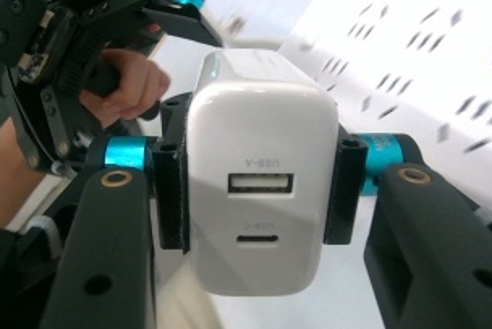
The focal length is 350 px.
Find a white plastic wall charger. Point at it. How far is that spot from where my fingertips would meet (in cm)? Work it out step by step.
Where the fingertips would meet: at (244, 161), depth ≈ 11.2 cm
White plastic wall charger: at (262, 117), depth ≈ 7.8 cm
Forward = object depth - fingertip depth = 7.8 - 11.2 = -3.4 cm
Right of the fingertips ≈ 0.1 cm
Down from the fingertips ≈ -1.2 cm
Distance = √(forward² + right² + down²) = √((-3.4)² + 0.1² + (-1.2)²) = 3.6 cm
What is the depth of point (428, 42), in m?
0.169
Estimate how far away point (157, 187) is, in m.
0.088
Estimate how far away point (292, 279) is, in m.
0.093
